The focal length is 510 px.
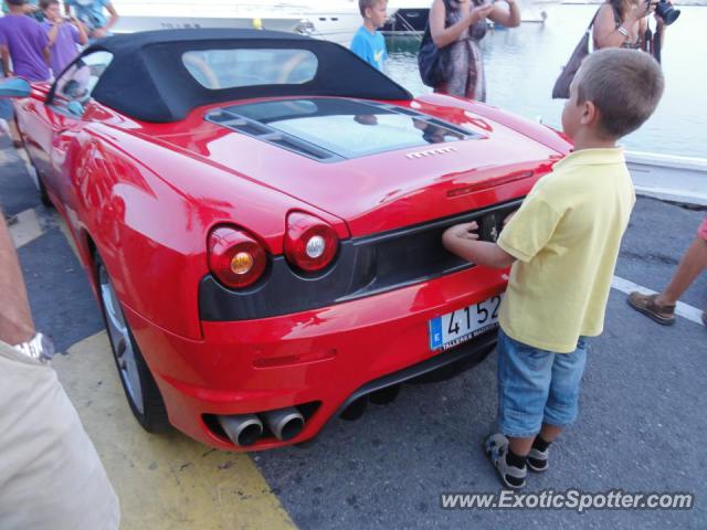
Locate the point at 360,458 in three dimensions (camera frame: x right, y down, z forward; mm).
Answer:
(28, 754, 1992)

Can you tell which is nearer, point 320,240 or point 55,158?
point 320,240

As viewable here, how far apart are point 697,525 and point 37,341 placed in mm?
2113

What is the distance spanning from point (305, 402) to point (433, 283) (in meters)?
0.58

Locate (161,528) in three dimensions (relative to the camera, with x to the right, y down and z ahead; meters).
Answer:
(-0.64, 0.88, 1.71)

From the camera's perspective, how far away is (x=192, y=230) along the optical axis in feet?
4.68

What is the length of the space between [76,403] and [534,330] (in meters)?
1.92

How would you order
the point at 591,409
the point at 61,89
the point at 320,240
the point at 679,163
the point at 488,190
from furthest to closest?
the point at 679,163, the point at 61,89, the point at 591,409, the point at 488,190, the point at 320,240

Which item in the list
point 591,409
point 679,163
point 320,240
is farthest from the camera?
point 679,163

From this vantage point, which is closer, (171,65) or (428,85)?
(171,65)

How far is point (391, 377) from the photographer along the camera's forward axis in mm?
1711

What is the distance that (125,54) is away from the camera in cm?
245

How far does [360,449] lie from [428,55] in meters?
3.29

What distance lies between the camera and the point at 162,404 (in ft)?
6.18

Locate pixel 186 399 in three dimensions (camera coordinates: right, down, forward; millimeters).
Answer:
(-515, 413, 1575)

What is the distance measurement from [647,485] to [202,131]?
2.17 metres

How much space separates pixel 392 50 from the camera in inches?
971

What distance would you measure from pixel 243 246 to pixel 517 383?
3.50 ft

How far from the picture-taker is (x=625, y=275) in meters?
3.55

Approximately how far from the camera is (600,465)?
2.00 metres

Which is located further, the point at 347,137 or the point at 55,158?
the point at 55,158

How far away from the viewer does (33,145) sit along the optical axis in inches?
140

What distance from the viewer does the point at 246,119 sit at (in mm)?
2182
